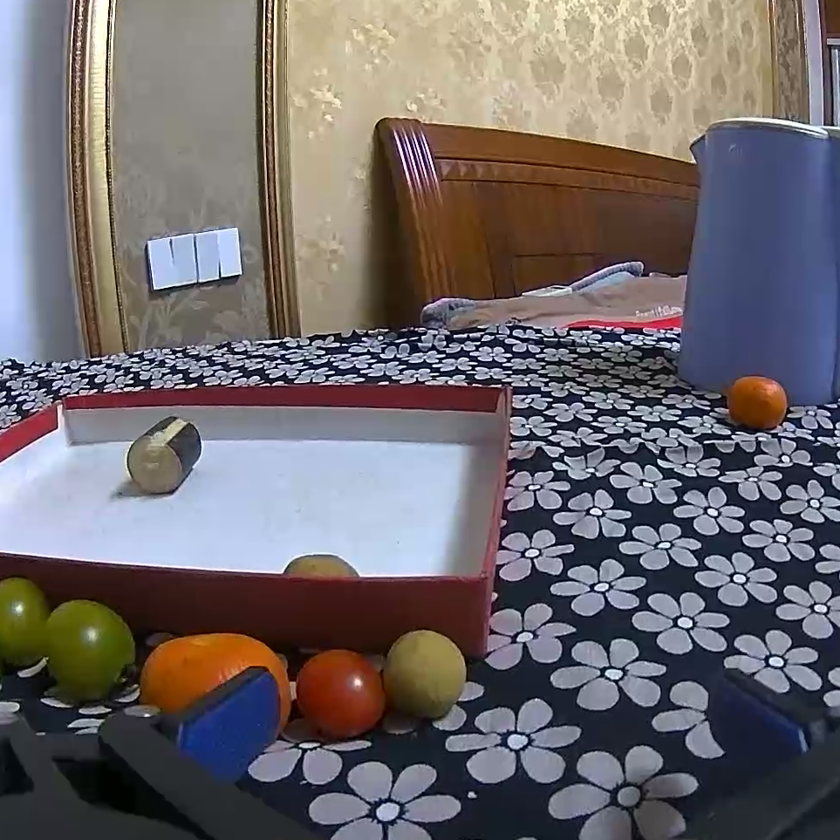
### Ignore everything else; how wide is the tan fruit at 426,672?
roughly 25 mm

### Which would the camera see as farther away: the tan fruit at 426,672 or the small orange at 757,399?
The small orange lies farther out.

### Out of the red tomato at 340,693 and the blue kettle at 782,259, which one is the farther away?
The blue kettle is further.

